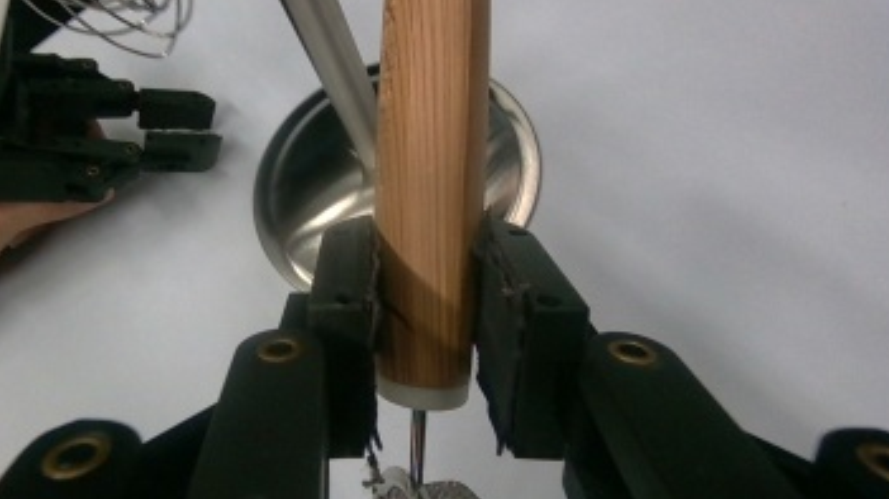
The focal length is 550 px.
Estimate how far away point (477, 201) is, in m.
0.10
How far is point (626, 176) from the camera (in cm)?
24.9
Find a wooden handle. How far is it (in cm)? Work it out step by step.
Pixel: (434, 165)
Opposite edges: (378, 160), (482, 164)
Size in the image = sqrt((482 - 378)^2 + (164 - 160)^2) = 104 px
True size ≈ 1.9 cm
Distance = focal length * true size / size in the image = 550 * 1.9 / 104 = 10.0 cm
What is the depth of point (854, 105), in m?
0.23
